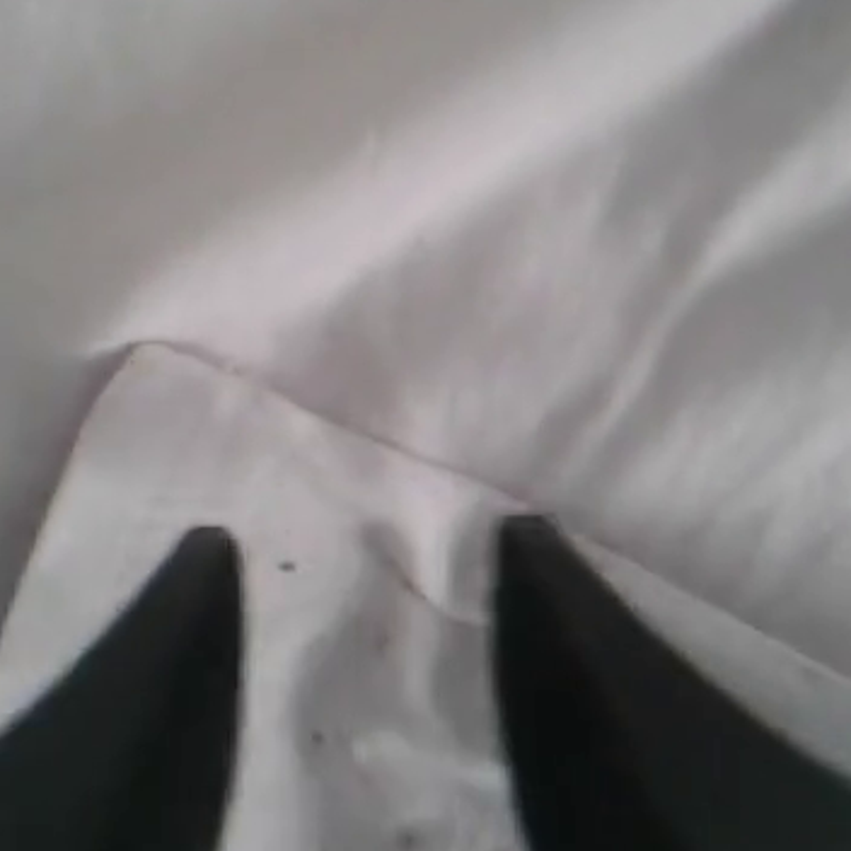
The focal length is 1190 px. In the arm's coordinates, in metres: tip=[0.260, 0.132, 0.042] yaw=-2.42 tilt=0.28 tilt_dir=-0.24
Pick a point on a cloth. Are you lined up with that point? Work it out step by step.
Cloth: pixel (634, 134)
Where the gripper would land: (416, 498)
Offset right in the image: about 0.026 m
Offset up in the image: about 0.051 m
Image right, in the arm's axes = (cos(yaw), sin(yaw)) = (cos(-2.42), sin(-2.42)) = (-0.751, -0.661)
Image up, in the arm's axes = (-sin(yaw), cos(yaw)) = (0.661, -0.751)
Move = offset right * image right + offset up * image up = 0.026 * (-0.751, -0.661) + 0.051 * (0.661, -0.751) = (0.014, -0.055) m
New position = tip + move = (0.260, 0.132) + (0.014, -0.055) = (0.274, 0.077) m
Distance to move = sqrt(0.014^2 + (-0.055)^2) = 0.057 m
Lined up (within 0.02 m)? 0.057 >= 0.02, so no
